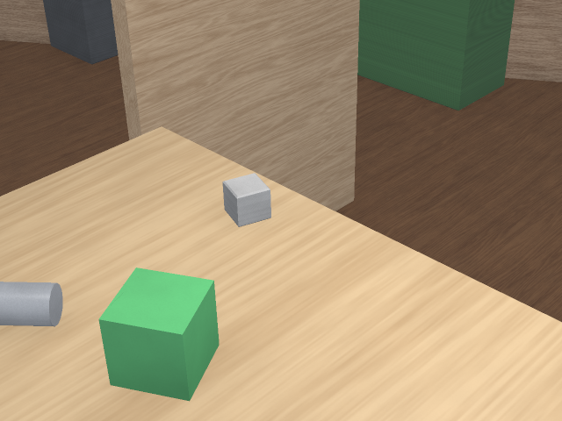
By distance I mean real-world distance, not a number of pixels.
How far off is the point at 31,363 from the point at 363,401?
196 millimetres

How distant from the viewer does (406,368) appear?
499mm

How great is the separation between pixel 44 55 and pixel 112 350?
2.621m

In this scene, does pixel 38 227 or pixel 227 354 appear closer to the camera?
pixel 227 354

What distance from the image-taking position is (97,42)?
9.288 ft

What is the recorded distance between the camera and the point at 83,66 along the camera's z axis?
2844mm

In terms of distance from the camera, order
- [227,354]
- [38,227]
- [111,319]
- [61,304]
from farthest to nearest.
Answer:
[38,227] > [61,304] > [227,354] > [111,319]

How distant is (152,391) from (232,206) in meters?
0.179

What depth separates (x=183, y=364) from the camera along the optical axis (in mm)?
467

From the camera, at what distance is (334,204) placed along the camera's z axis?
2.047 metres

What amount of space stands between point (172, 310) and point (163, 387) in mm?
45

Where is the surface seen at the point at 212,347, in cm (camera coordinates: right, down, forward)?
(-4.0, 8.1, 50.9)

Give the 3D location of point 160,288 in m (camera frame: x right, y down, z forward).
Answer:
(-0.068, 0.044, 0.488)

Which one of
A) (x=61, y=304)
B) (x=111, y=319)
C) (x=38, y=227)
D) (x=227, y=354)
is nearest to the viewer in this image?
(x=111, y=319)

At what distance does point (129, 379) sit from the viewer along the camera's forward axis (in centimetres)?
48.6

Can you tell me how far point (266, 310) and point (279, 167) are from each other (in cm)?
130.9

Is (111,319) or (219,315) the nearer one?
(111,319)

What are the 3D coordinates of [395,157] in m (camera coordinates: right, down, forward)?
(0.303, -0.140, 2.284)

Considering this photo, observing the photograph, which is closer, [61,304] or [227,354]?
[227,354]

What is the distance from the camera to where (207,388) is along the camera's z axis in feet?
1.605

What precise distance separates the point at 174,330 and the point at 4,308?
12.9cm

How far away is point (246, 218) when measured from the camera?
2.050 feet

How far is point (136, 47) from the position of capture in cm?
145.0
